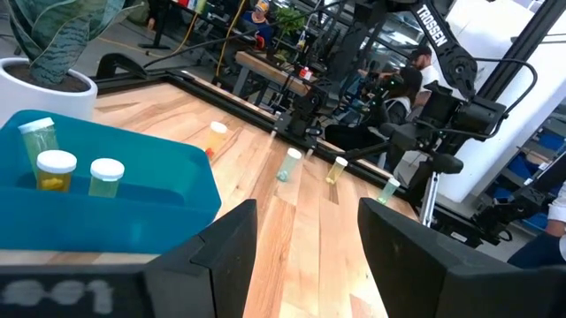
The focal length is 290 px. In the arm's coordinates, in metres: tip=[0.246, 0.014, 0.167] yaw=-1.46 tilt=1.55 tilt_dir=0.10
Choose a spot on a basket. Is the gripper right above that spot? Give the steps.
Basket: at (150, 212)
Going straight down, the gripper lands: below the picture
Error right in the picture: about -0.083 m
Error up in the picture: about 0.125 m
Picture right, in the arm's axes = (cos(yaw), sin(yaw)) = (cos(-1.46), sin(-1.46)) = (0.111, -0.994)
Picture up, in the arm's axes = (-sin(yaw), cos(yaw)) = (0.994, 0.111)
Move = error right * picture right + error up * picture up = -0.083 * (0.111, -0.994) + 0.125 * (0.994, 0.111) = (0.115, 0.096) m
New position = tip + move = (0.246, 0.014) + (0.115, 0.096) = (0.361, 0.110) m
Distance to move = sqrt(0.115^2 + 0.096^2) = 0.150 m
Lined up (within 0.02 m)? 0.150 >= 0.02, so no
